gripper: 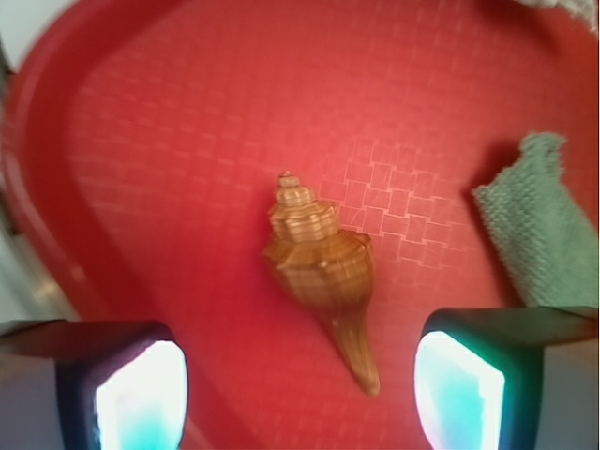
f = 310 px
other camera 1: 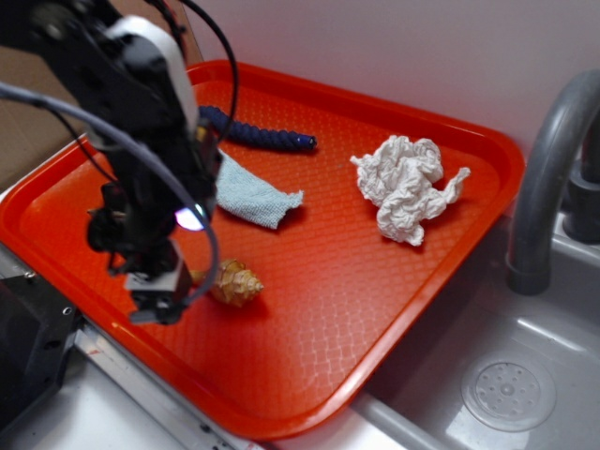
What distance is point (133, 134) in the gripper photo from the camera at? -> around 4.4 inches
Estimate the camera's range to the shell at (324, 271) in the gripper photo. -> around 3.6 inches
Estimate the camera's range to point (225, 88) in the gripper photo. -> around 4.5 inches
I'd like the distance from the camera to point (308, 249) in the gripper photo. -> around 3.8 inches
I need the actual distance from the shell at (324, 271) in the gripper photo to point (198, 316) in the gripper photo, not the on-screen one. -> around 2.1 inches
